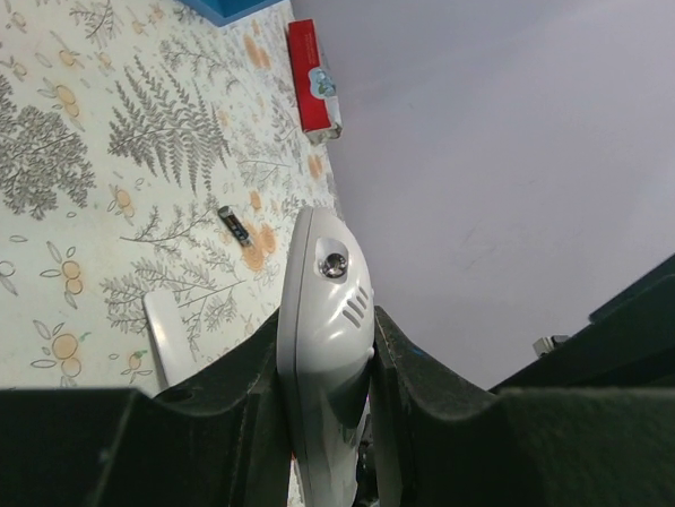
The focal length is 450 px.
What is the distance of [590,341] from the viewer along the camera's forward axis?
0.16 meters

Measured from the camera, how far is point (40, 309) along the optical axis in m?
0.19

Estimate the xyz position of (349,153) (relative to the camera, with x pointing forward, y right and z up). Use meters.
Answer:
(0.804, 0.023, 0.180)

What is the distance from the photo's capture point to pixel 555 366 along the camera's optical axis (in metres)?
0.17

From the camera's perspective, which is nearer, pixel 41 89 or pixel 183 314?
pixel 41 89

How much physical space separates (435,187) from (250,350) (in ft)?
2.32

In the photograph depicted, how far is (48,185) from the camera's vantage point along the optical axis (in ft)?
0.69

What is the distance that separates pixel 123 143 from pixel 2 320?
13.3cm

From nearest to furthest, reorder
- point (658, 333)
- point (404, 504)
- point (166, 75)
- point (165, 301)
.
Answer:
point (404, 504), point (658, 333), point (165, 301), point (166, 75)

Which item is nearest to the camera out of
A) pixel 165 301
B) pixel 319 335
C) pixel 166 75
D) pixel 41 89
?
pixel 319 335

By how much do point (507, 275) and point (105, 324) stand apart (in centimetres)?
65.8

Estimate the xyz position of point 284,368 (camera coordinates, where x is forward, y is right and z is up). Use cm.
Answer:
(9.5, -1.1, -2.5)

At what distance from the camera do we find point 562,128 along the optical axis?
0.71 meters

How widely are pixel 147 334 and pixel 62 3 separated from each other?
19.1 centimetres

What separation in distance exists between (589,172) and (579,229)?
3.55 inches

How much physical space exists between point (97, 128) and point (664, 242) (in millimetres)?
770

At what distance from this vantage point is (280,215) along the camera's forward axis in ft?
1.60

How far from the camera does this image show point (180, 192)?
31.3 centimetres

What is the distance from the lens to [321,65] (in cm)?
67.2

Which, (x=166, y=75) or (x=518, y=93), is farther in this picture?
(x=518, y=93)

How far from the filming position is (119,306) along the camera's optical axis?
233 mm

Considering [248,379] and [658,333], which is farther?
[658,333]

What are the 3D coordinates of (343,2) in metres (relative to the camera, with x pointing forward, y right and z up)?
(0.794, 0.010, 0.447)
